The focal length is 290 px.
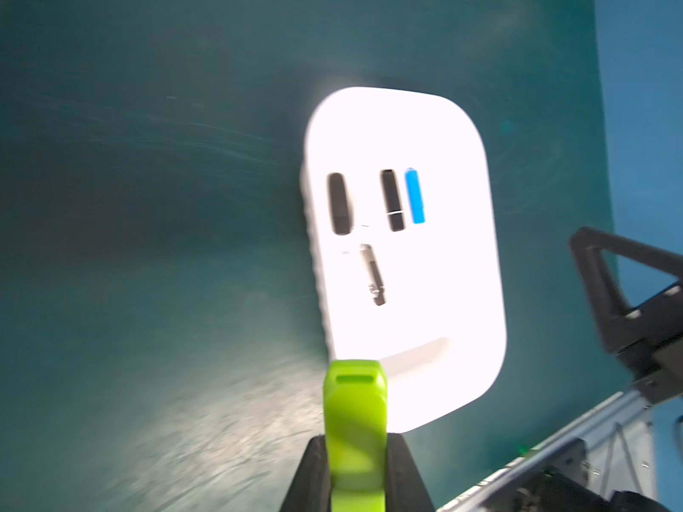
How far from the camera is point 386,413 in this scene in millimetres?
81

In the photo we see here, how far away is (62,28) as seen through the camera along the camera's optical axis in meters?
0.21

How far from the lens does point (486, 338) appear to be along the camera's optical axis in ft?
0.91

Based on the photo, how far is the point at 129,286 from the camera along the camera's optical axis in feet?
0.70

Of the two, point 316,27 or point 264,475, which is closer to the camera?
point 264,475

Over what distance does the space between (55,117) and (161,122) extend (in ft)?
0.19

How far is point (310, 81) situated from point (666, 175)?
523mm

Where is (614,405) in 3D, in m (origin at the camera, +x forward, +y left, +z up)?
(0.415, -0.437, -0.224)

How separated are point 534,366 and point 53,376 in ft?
1.55

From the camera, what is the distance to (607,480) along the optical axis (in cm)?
40.5

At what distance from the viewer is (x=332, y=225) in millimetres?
260

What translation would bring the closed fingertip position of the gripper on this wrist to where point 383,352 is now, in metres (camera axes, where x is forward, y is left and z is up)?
(0.186, -0.034, -0.036)

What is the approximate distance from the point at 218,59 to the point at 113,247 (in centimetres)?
15.2

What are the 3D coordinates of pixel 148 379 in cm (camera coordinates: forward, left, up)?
(21.4, 13.7, -8.3)

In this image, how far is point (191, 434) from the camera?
22.2cm

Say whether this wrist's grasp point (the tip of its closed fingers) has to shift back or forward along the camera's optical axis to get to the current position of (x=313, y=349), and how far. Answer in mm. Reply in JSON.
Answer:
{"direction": "forward", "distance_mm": 162}

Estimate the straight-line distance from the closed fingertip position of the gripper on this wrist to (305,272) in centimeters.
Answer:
17.1

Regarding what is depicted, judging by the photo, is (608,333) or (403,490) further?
(608,333)

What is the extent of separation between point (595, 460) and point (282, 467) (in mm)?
479

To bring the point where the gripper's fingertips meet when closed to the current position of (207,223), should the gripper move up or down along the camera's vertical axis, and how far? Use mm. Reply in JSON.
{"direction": "up", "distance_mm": 77}

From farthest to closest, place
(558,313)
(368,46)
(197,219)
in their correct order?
(558,313), (368,46), (197,219)

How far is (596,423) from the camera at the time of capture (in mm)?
398

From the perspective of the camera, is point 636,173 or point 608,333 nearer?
point 608,333

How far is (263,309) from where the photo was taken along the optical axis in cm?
24.2

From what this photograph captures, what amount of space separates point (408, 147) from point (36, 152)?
0.28 m

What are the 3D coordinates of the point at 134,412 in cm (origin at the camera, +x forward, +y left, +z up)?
(21.1, 14.5, -10.4)

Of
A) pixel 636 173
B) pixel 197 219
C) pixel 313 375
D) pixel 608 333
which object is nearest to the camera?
pixel 608 333
